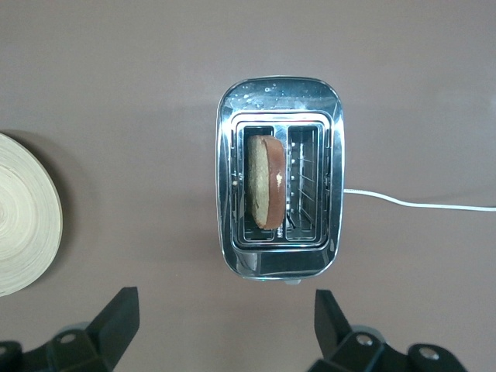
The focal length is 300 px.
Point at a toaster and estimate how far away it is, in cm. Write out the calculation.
Pixel: (298, 110)
Opposite edges: (280, 77), (280, 279)
Size in pixels = 279 - 77 = 202 px
Real size ≈ 24.5 cm
Depth = focal length · real size / size in pixels = 300 · 24.5 / 202 = 36.4 cm
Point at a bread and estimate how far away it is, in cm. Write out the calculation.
Pixel: (266, 185)
Opposite edges: (266, 136), (266, 229)
Size in pixels = 229 - 136 = 93 px
Real size ≈ 10.1 cm
Depth = focal length · real size / size in pixels = 300 · 10.1 / 93 = 32.6 cm
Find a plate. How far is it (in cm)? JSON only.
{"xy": [29, 201], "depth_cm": 52.8}
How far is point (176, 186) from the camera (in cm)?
54.5
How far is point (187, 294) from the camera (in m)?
0.57
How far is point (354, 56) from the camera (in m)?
0.52
